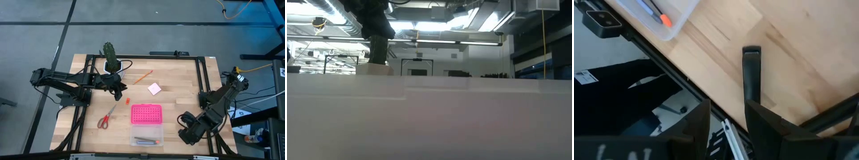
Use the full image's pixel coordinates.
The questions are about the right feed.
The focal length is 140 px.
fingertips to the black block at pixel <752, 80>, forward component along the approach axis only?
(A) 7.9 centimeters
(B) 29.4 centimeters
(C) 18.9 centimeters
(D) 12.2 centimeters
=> (D)
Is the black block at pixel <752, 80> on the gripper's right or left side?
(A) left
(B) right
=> (B)
